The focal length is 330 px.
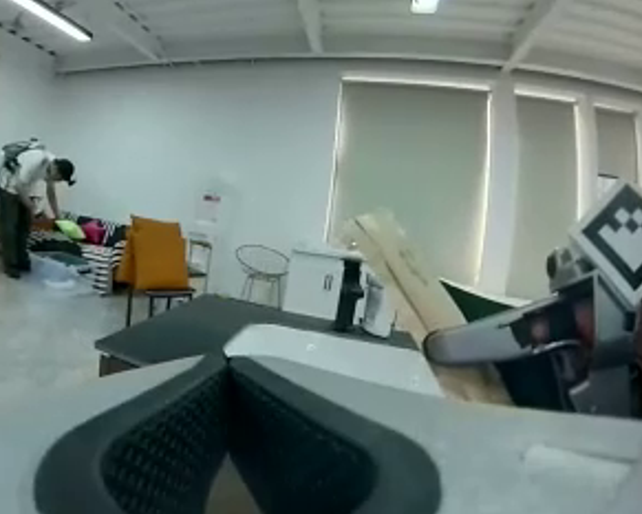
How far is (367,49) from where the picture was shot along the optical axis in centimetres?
301.9

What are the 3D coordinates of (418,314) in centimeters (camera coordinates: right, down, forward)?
(7.9, 4.7, 28.0)

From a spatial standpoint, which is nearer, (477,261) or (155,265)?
(155,265)

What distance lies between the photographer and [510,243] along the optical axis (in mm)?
3354

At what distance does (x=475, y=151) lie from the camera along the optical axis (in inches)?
131.61

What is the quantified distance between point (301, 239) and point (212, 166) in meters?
1.259

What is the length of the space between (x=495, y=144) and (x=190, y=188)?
10.767ft

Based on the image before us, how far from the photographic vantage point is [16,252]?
8.139ft

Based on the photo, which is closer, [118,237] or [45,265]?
[45,265]

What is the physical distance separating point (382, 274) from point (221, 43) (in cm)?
390.0

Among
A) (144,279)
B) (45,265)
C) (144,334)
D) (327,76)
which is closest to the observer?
(144,334)

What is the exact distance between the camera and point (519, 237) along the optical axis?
11.179ft

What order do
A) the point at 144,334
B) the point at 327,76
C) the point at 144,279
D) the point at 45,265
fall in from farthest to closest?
the point at 327,76 → the point at 45,265 → the point at 144,279 → the point at 144,334

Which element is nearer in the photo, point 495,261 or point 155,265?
point 155,265

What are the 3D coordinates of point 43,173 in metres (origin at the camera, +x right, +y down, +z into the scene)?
(-2.633, -0.737, 2.394)

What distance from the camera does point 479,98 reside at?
10.842 feet

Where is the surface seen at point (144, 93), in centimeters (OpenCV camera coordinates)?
(-213.1, -202.0, 339.1)

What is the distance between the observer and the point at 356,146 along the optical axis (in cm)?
336.3

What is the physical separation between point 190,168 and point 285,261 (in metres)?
1.485

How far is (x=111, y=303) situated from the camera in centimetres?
270.1

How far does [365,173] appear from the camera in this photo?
3374 millimetres

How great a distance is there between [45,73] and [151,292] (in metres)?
4.182

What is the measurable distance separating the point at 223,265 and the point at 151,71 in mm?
2662
